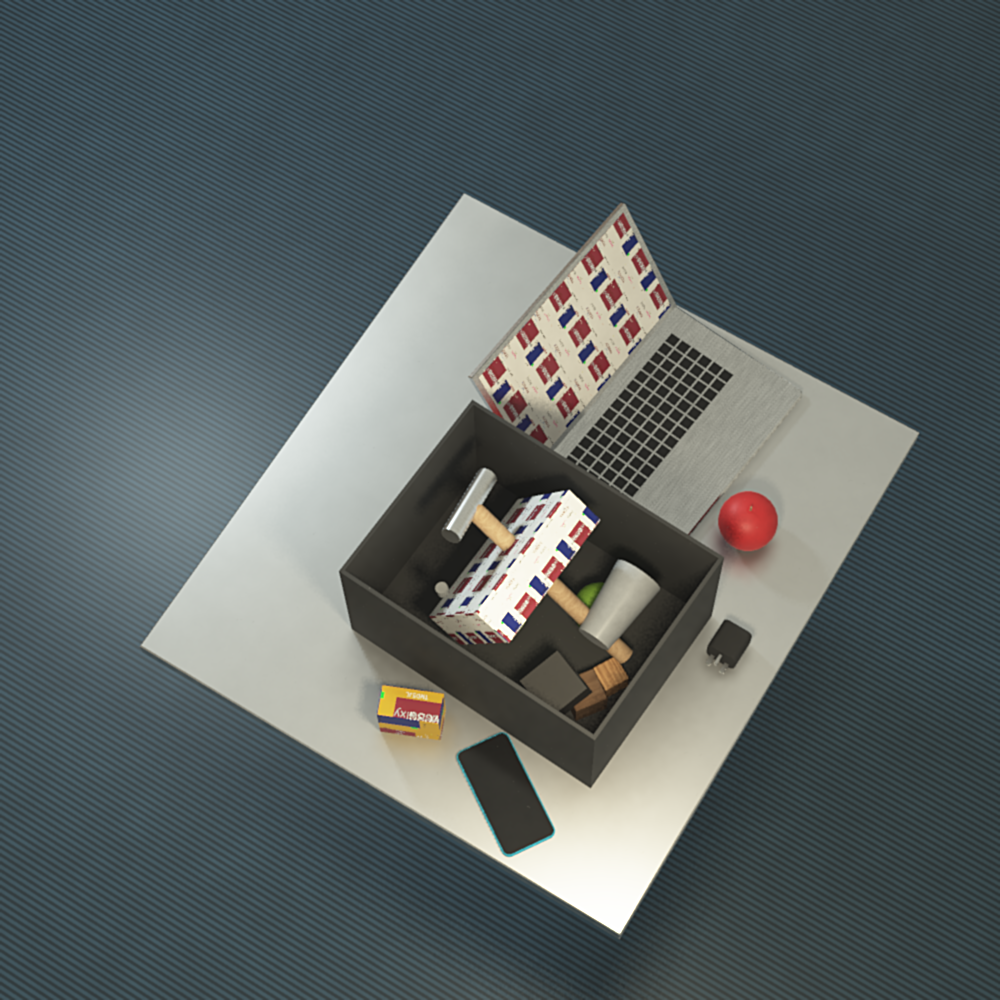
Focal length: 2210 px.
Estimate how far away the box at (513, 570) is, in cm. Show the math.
Actual size ≈ 25.3 cm
Opposite edges: (459, 642), (572, 493)
Apparent size = √((572 - 459)² + (642 - 493)²) = 187 px
Depth = focal length × actual size / apparent size = 2210 × 25.3 / 187 = 299.0 cm
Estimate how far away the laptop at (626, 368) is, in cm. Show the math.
Actual size ≈ 38.8 cm
Opposite edges: (541, 293), (742, 469)
Apparent size = √((742 - 541)² + (469 - 293)²) = 267 px
Depth = focal length × actual size / apparent size = 2210 × 38.8 / 267 = 321.2 cm
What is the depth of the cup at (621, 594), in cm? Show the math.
Actual size ≈ 11.4 cm
Opposite edges: (586, 637), (641, 571)
Apparent size = √((641 - 586)² + (637 - 571)²) = 86 px
Depth = focal length × actual size / apparent size = 2210 × 11.4 / 86 = 293.0 cm
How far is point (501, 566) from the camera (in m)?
2.878
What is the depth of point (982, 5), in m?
4.368
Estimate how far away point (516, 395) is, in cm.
307.0
